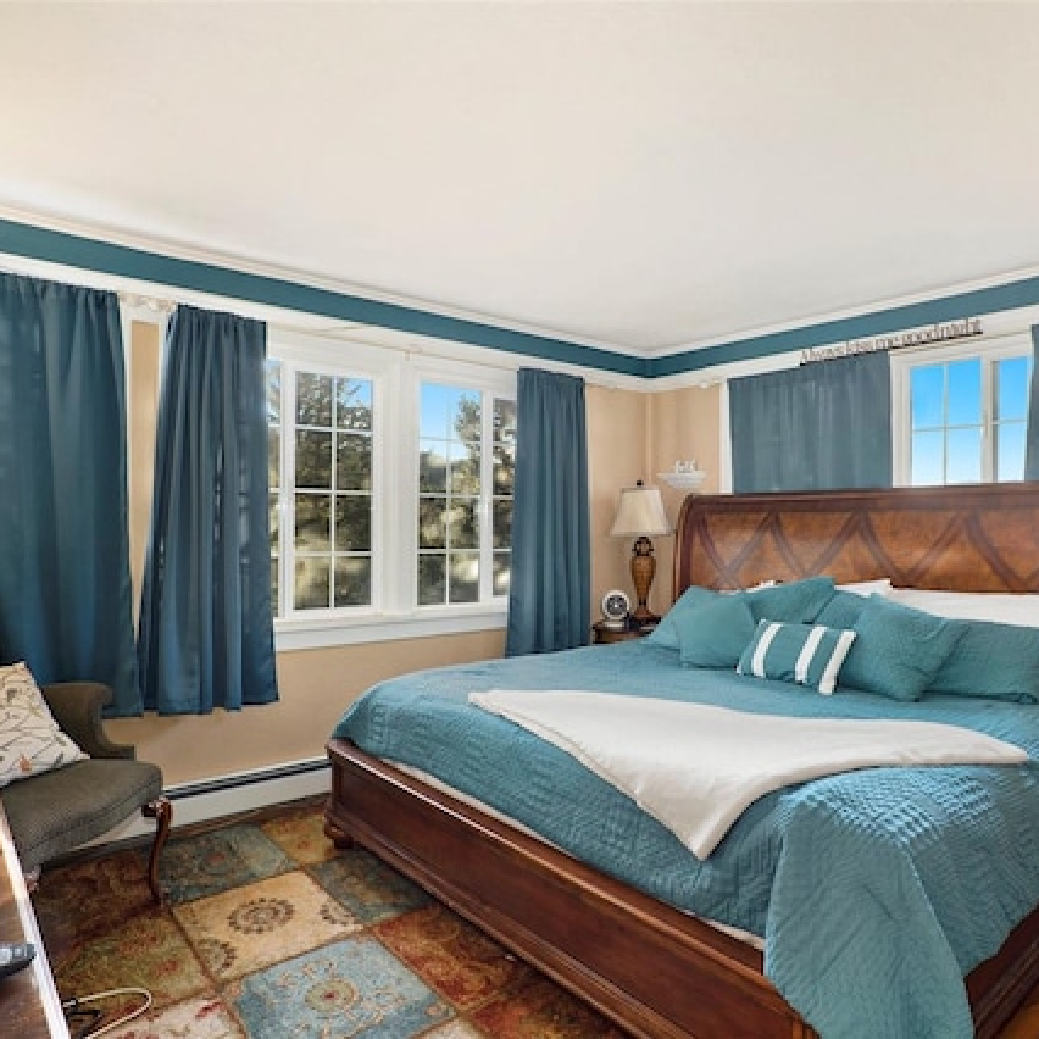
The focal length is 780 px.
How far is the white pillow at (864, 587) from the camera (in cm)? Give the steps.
Edge pixels: (838, 590), (892, 583)
Actual span: about 25.5 cm
Span in pixels = sqrt((892 - 838)^2 + (590 - 583)^2) = 54 px
Distance from the camera = focal length * actual span / span in pixels = 780 * 25.5 / 54 = 368.3 cm
